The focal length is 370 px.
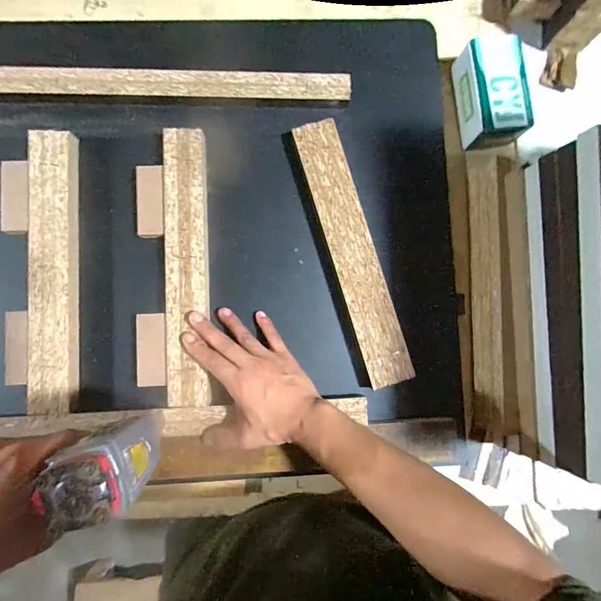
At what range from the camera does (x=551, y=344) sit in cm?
36.8

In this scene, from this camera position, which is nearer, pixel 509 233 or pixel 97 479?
pixel 97 479

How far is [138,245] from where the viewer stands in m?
0.43

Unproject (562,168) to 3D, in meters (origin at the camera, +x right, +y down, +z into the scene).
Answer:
(0.254, -0.128, 0.356)

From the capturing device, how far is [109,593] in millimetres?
1110

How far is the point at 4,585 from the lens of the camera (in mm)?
1199

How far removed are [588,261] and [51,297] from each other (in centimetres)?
53.4

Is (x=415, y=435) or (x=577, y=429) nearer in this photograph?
(x=577, y=429)

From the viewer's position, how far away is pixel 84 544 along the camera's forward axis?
1.32 meters

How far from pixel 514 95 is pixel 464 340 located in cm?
29.2

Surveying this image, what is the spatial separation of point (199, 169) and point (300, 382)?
26.4 cm

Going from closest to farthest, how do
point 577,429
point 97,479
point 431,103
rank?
1. point 97,479
2. point 577,429
3. point 431,103

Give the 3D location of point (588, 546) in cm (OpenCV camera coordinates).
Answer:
(105.1, 89.9, 134.2)

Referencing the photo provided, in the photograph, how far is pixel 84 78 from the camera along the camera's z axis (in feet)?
1.40

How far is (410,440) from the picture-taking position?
0.41m

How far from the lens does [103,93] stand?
425 mm

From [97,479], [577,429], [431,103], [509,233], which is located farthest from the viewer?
[431,103]

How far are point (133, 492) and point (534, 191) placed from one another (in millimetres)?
458

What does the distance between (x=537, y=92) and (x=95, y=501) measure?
25.91 inches

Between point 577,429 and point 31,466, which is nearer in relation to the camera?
point 31,466

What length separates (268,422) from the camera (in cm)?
36.3

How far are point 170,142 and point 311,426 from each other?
1.132ft

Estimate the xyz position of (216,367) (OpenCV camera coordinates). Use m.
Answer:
(-0.086, 0.070, 0.379)
